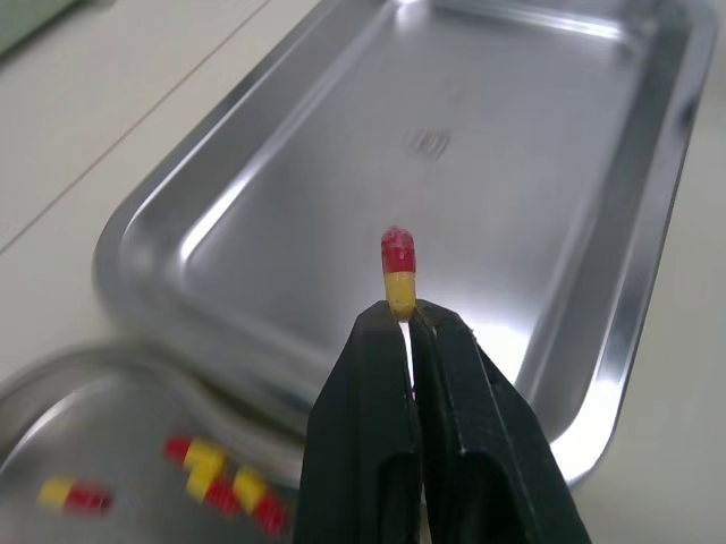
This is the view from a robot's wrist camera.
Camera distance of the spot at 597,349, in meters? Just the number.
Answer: 0.153
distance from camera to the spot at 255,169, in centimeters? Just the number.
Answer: 23.7
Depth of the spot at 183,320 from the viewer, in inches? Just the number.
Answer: 7.0
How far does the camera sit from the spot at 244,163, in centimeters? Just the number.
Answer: 23.4
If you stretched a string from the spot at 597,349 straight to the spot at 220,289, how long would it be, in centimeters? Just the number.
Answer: 15.2
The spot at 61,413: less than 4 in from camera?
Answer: No
